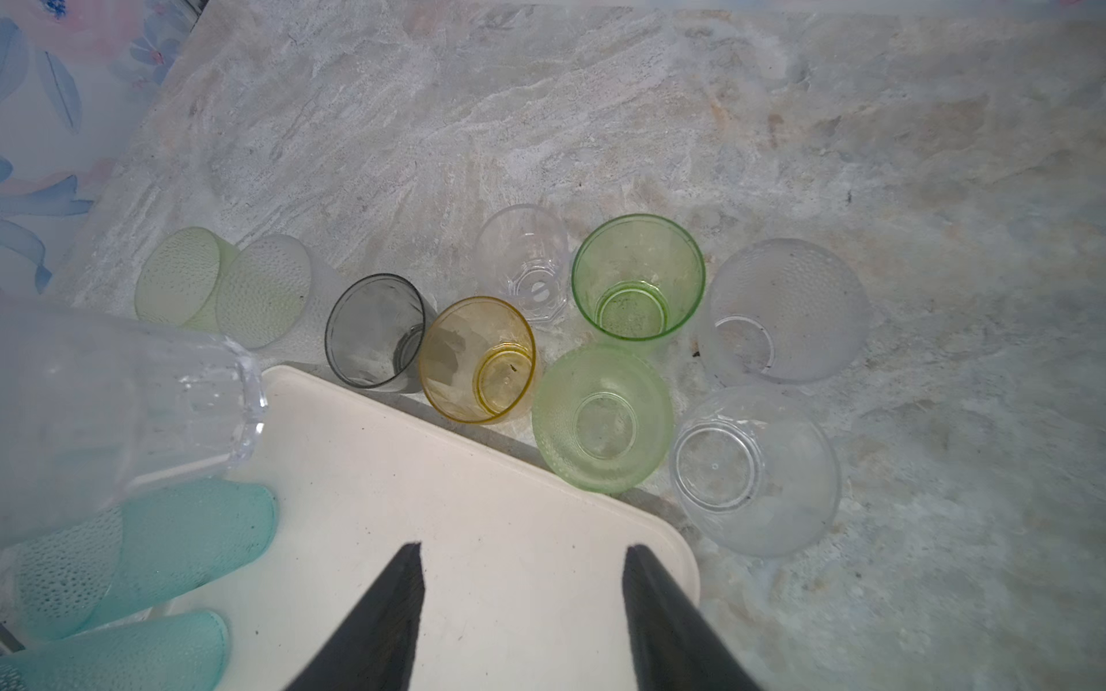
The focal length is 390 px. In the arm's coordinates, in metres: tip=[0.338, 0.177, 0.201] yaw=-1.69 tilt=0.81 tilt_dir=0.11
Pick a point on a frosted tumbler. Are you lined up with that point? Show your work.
Frosted tumbler: at (167, 653)
Going straight down, the gripper lands at: (580, 510)
Error right in the image ≈ -0.277 m
Error up in the image ≈ -0.086 m
Image right, in the arm's axes = (cos(yaw), sin(yaw)) = (cos(-1.69), sin(-1.69)) = (-0.119, -0.993)
Image up, in the arm's axes = (-sin(yaw), cos(yaw)) = (0.993, -0.119)
Move = error right × image right + error up × image up = -0.277 × (-0.119, -0.993) + (-0.086) × (0.993, -0.119) = (-0.052, 0.285) m
Goal = tip + move = (0.338, 0.177) + (-0.052, 0.285) = (0.286, 0.462) m
Length of the move = √((-0.052)² + 0.285²) = 0.290 m
Lined up (within 0.02 m)? 0.290 ≥ 0.02, so no
